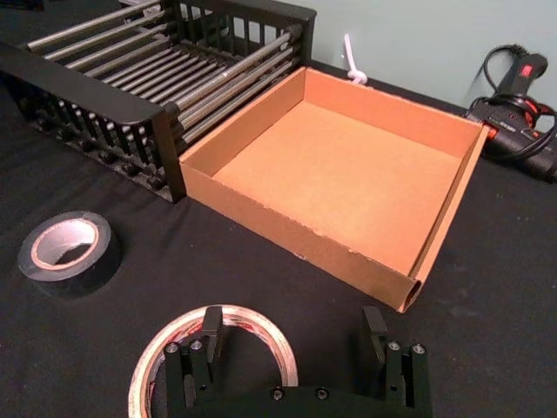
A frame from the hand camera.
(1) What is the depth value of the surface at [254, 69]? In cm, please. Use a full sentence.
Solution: Along the camera's viewing axis, the surface at [254, 69] is 32.6cm out.
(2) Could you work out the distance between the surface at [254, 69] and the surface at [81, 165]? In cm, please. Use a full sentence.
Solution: The distance of the surface at [254, 69] from the surface at [81, 165] is about 18.9cm.
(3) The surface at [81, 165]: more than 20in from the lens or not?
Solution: No
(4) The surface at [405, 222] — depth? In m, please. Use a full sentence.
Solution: From the lens, the surface at [405, 222] is about 0.281m away.
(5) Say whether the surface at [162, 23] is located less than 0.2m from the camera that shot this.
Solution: No
